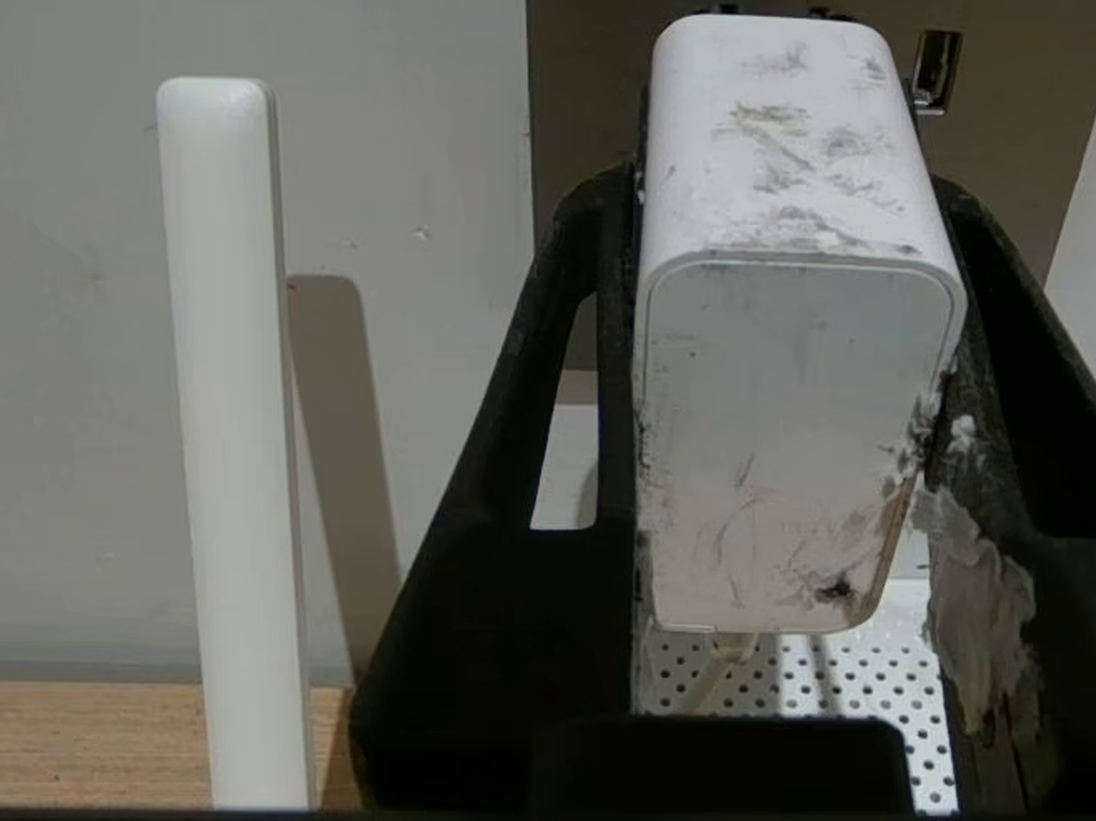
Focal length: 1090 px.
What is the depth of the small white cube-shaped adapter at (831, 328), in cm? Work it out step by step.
Actual size ≈ 2.9 cm
Endpoints: (636, 319), (958, 334)
Size in the image = √((958 − 636)² + (334 − 319)²) = 322 px
Distance from the camera = focal length × actual size / size in the image = 1090 × 2.9 / 322 = 9.8 cm
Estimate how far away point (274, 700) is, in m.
0.154
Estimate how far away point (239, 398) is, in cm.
14.2
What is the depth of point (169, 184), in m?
0.138
